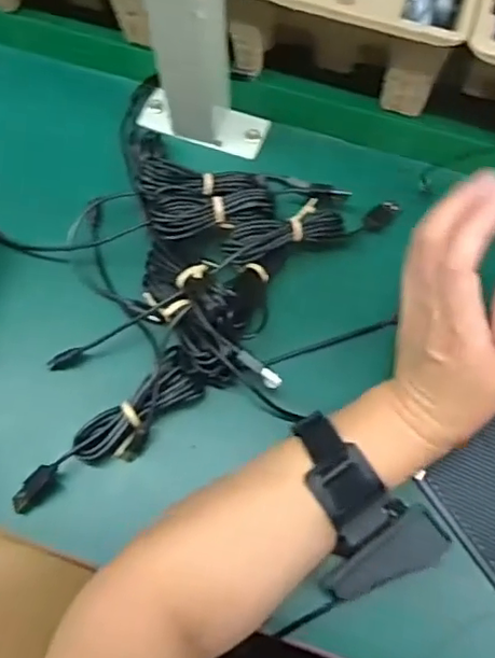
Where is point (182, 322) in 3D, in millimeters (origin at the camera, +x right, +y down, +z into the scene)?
(-42, -5, 426)

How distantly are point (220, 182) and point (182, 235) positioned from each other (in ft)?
0.192

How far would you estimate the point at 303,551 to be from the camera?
375mm

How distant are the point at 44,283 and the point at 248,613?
273mm

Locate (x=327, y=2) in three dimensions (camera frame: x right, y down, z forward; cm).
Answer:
(5.6, -22.8, 43.2)

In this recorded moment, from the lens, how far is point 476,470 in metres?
0.421

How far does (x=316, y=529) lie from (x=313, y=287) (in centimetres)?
17.0

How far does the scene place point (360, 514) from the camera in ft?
1.237

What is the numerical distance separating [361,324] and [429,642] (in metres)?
0.277

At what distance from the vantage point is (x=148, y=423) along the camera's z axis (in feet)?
1.393

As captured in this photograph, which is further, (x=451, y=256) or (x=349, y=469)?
(x=349, y=469)

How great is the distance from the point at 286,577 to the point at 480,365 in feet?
0.520

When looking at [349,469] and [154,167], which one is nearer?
[349,469]

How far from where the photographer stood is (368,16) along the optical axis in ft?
1.410

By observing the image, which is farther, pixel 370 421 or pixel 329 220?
pixel 329 220

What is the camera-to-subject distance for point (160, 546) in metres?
0.355

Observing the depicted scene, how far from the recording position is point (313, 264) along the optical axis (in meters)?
0.472

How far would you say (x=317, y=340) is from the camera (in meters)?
0.460

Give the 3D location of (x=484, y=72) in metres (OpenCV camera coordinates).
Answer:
(0.188, -0.204, 0.494)

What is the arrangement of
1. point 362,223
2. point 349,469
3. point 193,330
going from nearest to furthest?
point 349,469, point 193,330, point 362,223

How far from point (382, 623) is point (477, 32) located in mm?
466

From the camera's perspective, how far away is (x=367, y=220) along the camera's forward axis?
480 millimetres

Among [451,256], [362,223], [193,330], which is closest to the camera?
[451,256]
